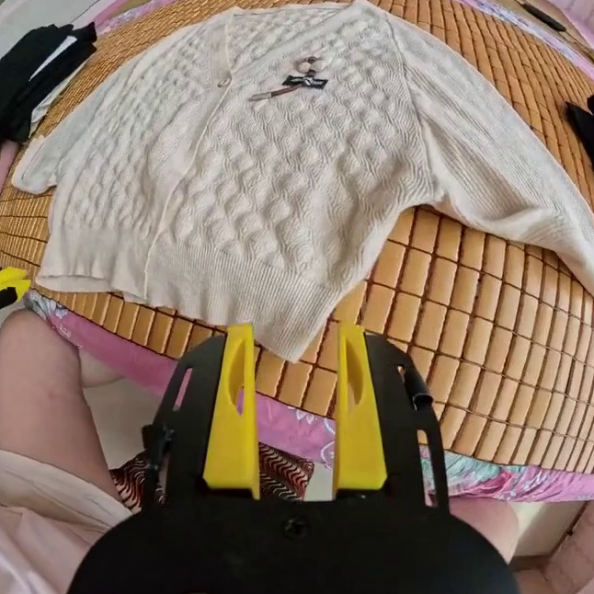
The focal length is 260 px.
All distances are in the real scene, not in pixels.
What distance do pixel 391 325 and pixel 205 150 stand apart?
0.786 feet

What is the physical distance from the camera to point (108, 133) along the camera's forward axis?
26.7cm

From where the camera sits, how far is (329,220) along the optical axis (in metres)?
0.199

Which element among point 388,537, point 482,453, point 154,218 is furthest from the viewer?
point 154,218

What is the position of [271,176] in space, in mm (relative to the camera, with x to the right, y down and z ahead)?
(-22, -107, 214)

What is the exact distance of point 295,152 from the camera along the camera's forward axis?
0.213 meters

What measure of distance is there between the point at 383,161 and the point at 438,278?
106 mm

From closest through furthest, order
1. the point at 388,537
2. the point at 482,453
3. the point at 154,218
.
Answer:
the point at 388,537, the point at 482,453, the point at 154,218

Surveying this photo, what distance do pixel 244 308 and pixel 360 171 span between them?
14.8 cm

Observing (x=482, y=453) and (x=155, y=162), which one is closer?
(x=482, y=453)

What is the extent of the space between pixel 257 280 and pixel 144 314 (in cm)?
12.0

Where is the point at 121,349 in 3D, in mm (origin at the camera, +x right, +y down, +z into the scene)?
(-183, 51, 228)

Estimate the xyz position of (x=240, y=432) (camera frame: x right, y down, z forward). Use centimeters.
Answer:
(-1.6, 3.8, 6.6)

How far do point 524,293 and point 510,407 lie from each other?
0.327ft

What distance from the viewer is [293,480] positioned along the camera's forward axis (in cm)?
42.9

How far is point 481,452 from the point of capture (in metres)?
0.160

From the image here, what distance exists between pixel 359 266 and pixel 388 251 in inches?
1.31

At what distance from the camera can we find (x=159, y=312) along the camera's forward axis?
218mm

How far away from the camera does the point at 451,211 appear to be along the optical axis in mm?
168

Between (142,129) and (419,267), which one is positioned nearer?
(419,267)

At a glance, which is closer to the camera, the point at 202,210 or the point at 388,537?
the point at 388,537

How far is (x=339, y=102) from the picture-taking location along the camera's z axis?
0.216 metres

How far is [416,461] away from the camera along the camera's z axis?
0.056 metres
